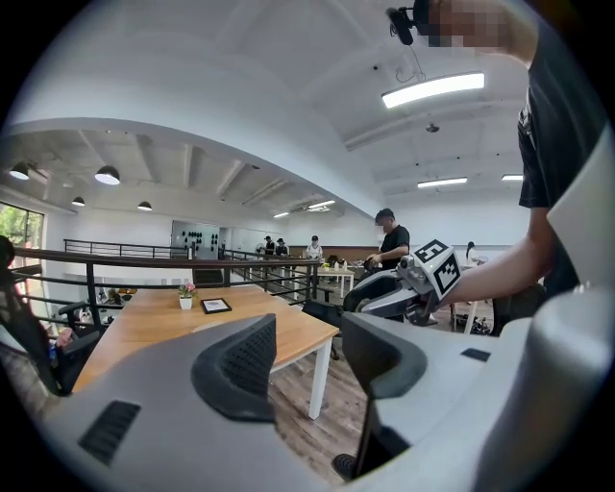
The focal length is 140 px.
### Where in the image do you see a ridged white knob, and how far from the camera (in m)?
Not in view

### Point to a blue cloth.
Blue cloth not found

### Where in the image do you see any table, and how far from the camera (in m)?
[192, 322], 0.53 m

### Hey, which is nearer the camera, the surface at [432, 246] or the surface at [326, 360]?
surface at [432, 246]

